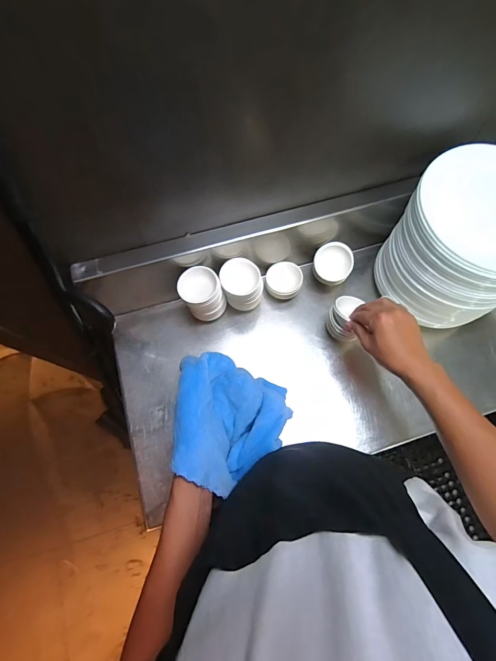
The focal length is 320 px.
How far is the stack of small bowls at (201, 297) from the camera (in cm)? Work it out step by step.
Endpoints: (187, 269), (220, 317)
True size ≈ 11.1 cm
Size in the image = √((220 − 187)² + (317 − 269)²) = 58 px
Distance = focal length × true size / size in the image = 320 × 11.1 / 58 = 61.2 cm
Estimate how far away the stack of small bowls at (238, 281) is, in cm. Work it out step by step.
Endpoints: (241, 257), (241, 311)
True size ≈ 10.6 cm
Size in the image = 311 − 257 = 54 px
Distance = focal length × true size / size in the image = 320 × 10.6 / 54 = 62.8 cm
